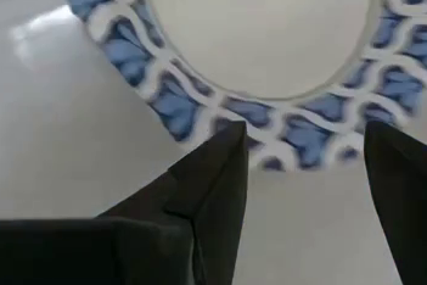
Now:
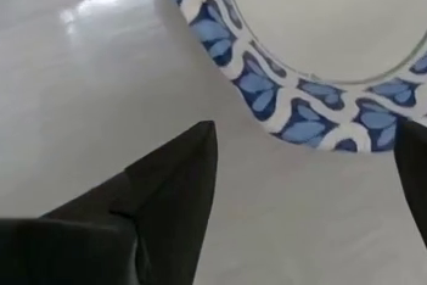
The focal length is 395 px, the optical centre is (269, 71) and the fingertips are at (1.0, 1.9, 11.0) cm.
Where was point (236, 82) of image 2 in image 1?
[152, 103]
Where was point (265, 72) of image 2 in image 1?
[186, 91]
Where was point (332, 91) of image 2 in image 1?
[260, 109]
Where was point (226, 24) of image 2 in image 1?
[142, 43]
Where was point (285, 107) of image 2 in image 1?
[204, 127]
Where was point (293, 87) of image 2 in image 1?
[217, 105]
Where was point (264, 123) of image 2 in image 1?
[183, 145]
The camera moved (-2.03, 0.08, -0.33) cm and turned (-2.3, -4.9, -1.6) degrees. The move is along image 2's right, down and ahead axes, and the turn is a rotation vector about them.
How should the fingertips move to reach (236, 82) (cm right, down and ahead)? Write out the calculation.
Same point in image 1: (152, 103)
Lens distortion: small
Corrected for the turn = (152, 103) rotated by (2.3, 4.9, 1.6) degrees = (188, 84)
Parallax in x = 188 - 236 = -48 px
Pixels from centre = 188 - 269 = -81 px
Depth = (focal length * move right - pixels from centre * move ahead) / parallax = (395 * (-2.03) - (-81) * (-0.33)) / (-48) = (-801.85 - 26.73) / (-48) = -828.58 / (-48) = 17.3 cm
Right of the camera = (x - centre x) * depth / focal length = (236 - 269) * 17.3 / 395 = -1.4 cm
Down from the camera = (y - centre y) * depth / focal length = (82 - 71) * 17.3 / 395 = 0.5 cm
Offset = (right, down, depth) - fingertips = (-1.4, 0.5, 17.3) - (1.0, 1.9, 11.0) = (-2.4, -1.4, 6.3) cm
Would closing now pinch that exact spot? no
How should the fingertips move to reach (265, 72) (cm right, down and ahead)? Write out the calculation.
Same point in image 1: (186, 91)
Lens distortion: small
Corrected for the turn = (186, 91) rotated by (2.3, 4.9, 1.6) degrees = (221, 73)
Parallax in x = 221 - 265 = -44 px
Pixels from centre = 221 - 269 = -48 px
Depth = (focal length * move right - pixels from centre * move ahead) / parallax = (395 * (-2.03) - (-48) * (-0.33)) / (-44) = (-801.85 - 15.84) / (-44) = -817.69 / (-44) = 18.6 cm
Right of the camera = (x - centre x) * depth / focal length = (265 - 269) * 18.6 / 395 = -0.2 cm
Down from the camera = (y - centre y) * depth / focal length = (72 - 71) * 18.6 / 395 = 0.0 cm
Offset = (right, down, depth) - fingertips = (-0.2, 0.0, 18.6) - (1.0, 1.9, 11.0) = (-1.2, -1.9, 7.6) cm
Would closing now pinch that exact spot? no
